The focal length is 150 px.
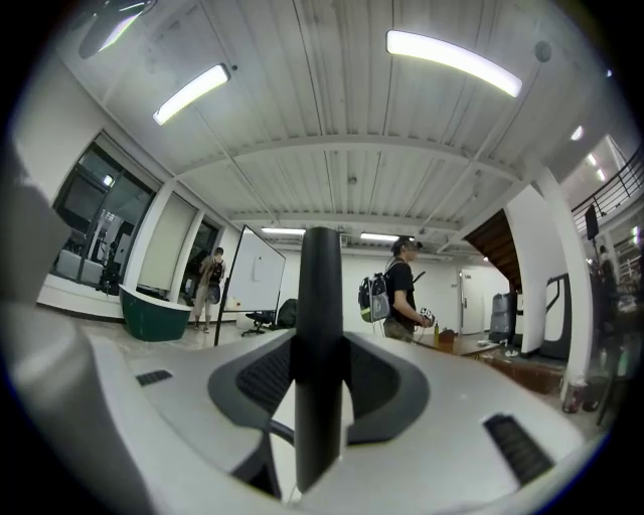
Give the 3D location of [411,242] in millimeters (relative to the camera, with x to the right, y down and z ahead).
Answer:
(905, -117, 1398)

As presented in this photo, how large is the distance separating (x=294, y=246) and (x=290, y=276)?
2.982 ft

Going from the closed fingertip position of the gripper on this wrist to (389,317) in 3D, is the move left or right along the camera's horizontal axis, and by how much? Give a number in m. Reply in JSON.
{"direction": "right", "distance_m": 0.594}

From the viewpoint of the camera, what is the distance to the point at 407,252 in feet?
4.51

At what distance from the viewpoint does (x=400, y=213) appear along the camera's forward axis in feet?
9.55

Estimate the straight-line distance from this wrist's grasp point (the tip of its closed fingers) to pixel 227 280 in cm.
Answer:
154.3

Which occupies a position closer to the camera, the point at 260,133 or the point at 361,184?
the point at 260,133

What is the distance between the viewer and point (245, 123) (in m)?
1.47

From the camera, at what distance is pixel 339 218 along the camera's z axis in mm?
3216

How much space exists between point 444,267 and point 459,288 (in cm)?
81.9

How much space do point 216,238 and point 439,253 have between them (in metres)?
6.31

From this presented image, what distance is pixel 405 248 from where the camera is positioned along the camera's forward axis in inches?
54.23

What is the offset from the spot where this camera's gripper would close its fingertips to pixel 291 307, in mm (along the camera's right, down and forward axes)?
(-698, 1198, 3350)

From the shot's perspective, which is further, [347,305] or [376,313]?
[347,305]

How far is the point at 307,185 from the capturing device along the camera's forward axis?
8.466 ft

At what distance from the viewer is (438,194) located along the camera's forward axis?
217.3cm

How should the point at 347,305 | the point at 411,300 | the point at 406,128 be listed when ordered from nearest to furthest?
the point at 411,300, the point at 406,128, the point at 347,305

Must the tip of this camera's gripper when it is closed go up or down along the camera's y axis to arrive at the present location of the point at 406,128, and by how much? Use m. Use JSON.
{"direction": "up", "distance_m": 1.521}

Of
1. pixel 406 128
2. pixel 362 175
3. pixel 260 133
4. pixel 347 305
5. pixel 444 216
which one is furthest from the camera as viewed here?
pixel 347 305

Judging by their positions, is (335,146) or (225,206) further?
(225,206)

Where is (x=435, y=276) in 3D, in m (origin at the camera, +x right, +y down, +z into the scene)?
(3.354, 0.635, 3.835)

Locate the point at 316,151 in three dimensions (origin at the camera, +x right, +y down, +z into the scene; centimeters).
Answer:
(-6.4, -144.1, 188.2)

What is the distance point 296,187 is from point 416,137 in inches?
81.03

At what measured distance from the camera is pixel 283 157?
79.70 inches

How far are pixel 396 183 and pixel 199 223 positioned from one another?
13.816 feet

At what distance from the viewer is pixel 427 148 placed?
133.2 centimetres

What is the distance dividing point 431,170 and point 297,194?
2342 mm
